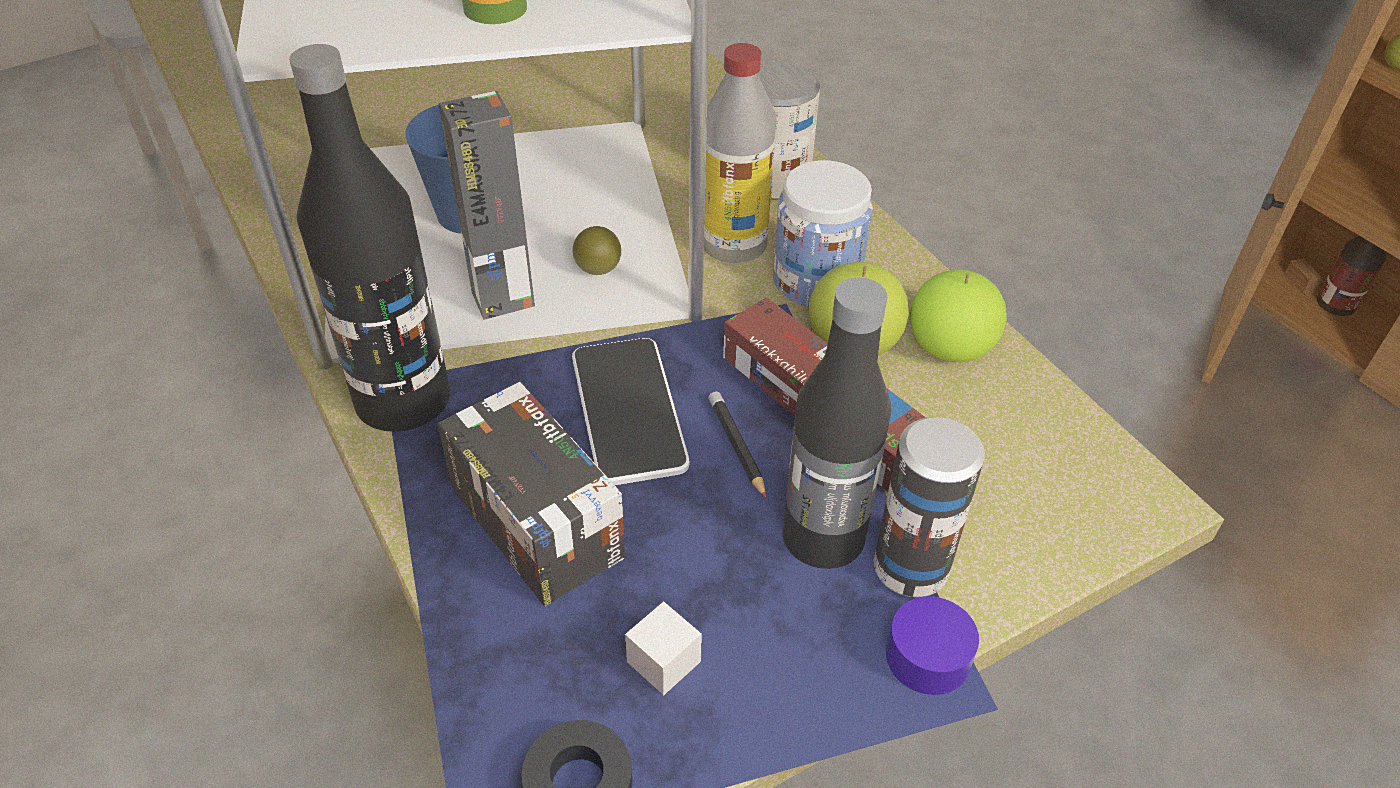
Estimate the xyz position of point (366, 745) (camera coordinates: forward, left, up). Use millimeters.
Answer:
(1518, 446, -470)

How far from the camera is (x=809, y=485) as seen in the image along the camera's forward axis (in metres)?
0.743

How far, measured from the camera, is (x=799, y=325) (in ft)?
2.985

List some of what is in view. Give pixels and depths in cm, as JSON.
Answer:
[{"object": "ball", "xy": [597, 250], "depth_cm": 97.4}, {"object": "jar", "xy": [819, 225], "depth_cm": 92.2}]

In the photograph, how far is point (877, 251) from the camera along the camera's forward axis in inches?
41.01

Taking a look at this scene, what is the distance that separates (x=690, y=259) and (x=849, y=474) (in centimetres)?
27.7

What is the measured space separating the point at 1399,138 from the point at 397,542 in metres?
1.940

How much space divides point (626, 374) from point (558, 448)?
0.157m

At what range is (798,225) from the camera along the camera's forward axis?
0.927 meters

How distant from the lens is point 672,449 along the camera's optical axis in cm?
86.3

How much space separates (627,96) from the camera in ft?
3.983

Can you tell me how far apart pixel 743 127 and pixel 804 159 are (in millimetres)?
154

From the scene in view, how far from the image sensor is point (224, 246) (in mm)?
2226

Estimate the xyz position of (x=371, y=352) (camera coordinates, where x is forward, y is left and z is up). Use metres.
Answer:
(0.819, 0.237, 0.030)

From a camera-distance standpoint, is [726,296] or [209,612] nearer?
[726,296]

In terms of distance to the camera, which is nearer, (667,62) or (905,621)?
(905,621)

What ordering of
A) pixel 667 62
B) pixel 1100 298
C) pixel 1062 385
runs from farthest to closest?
1. pixel 1100 298
2. pixel 667 62
3. pixel 1062 385

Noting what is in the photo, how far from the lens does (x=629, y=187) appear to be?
43.08 inches
